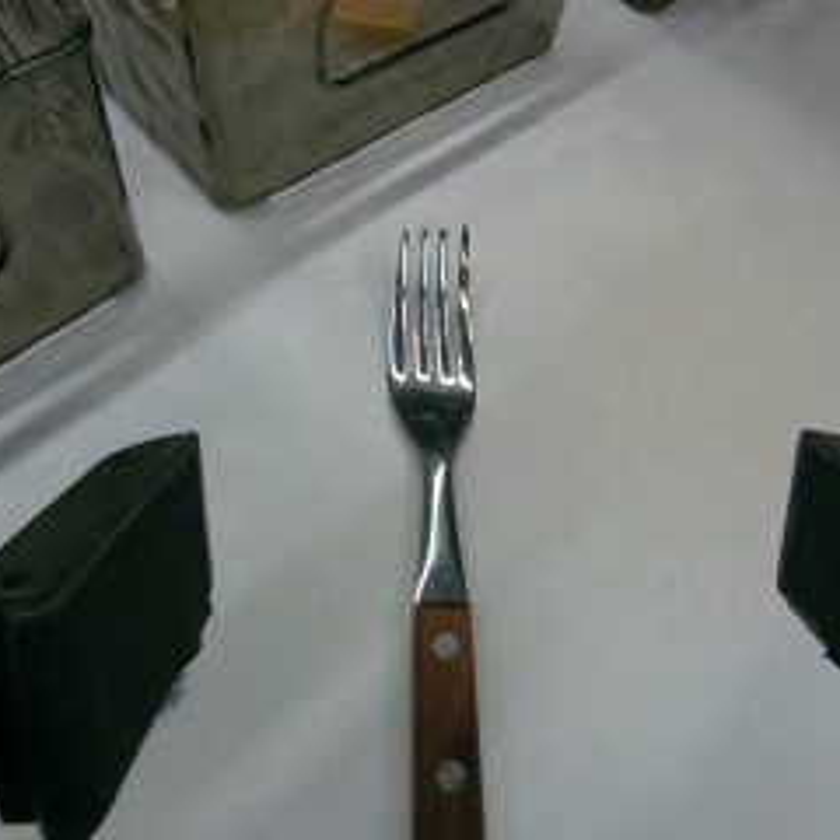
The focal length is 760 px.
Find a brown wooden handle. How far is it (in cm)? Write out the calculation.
Pixel: (446, 701)
Edge pixels: (414, 721), (477, 721)
Size in pixels = 477 - 414 = 63 px
Physical size ~ 1.4 cm
Depth = focal length * physical size / size in pixels = 760 * 1.4 / 63 = 16.9 cm
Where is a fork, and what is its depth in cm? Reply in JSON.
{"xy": [428, 341], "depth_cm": 21.9}
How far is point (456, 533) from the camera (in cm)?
19.1
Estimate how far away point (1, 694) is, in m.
0.065
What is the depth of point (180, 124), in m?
0.215
